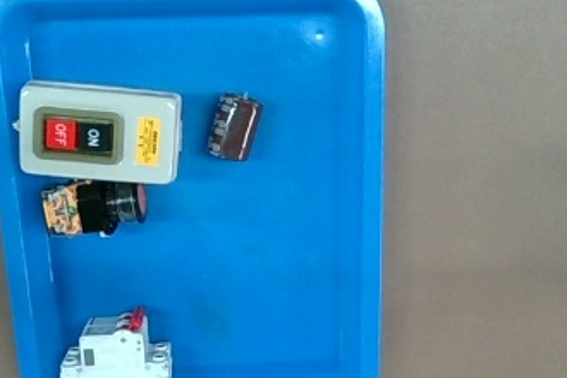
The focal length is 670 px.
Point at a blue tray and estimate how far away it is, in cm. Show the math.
Position in the image: (253, 262)
Endpoints: (1, 214), (381, 205)
Size in the image = sqrt((381 - 1)**2 + (214 - 205)**2) = 380 px
True size ~ 26.1 cm
Depth = focal length * true size / size in the image = 670 * 26.1 / 380 = 46.0 cm
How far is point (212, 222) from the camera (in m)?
0.492
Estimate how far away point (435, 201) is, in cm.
49.7
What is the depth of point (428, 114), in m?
0.479
